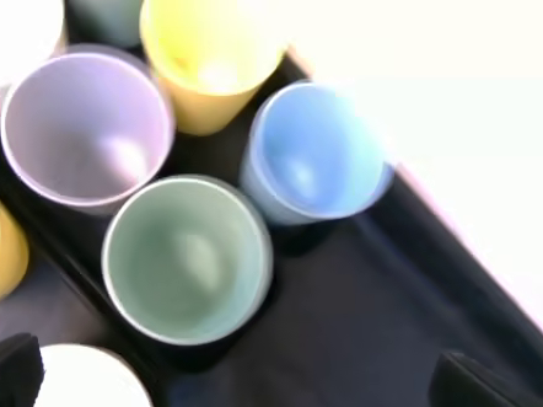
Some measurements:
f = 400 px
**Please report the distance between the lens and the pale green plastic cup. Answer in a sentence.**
The range from the camera to the pale green plastic cup is 10.5 inches.

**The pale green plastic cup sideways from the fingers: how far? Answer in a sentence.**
To line the gripper up with the pale green plastic cup, it needs to move 1.3 inches to the left.

